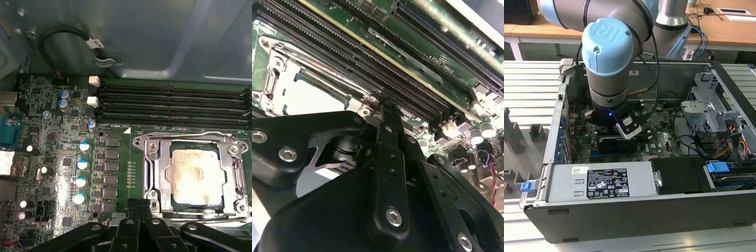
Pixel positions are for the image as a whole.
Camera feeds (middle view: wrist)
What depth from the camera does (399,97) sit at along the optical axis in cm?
14.5

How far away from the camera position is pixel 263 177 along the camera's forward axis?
66 millimetres

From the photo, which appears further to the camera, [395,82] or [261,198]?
[395,82]

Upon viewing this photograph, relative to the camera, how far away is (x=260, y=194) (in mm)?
63

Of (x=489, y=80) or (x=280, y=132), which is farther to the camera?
(x=489, y=80)

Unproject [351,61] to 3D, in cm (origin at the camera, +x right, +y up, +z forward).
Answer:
(-1.7, 4.1, 13.2)

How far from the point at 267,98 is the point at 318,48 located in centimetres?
6.9

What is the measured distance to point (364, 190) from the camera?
75 mm

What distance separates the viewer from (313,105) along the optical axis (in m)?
0.158

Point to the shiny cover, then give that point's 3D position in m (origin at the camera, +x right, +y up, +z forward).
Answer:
(277, 71), at (-0.072, 0.039, 0.147)

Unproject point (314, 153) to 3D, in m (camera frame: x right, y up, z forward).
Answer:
(-0.029, -0.012, 0.094)

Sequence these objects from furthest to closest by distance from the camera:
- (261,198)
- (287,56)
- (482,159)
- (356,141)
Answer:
(482,159)
(287,56)
(356,141)
(261,198)

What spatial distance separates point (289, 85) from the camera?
0.149 meters

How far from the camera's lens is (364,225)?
0.063m

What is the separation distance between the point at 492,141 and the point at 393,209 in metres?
0.129

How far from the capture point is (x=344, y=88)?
149 millimetres

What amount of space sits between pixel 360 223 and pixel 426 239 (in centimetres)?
2.3
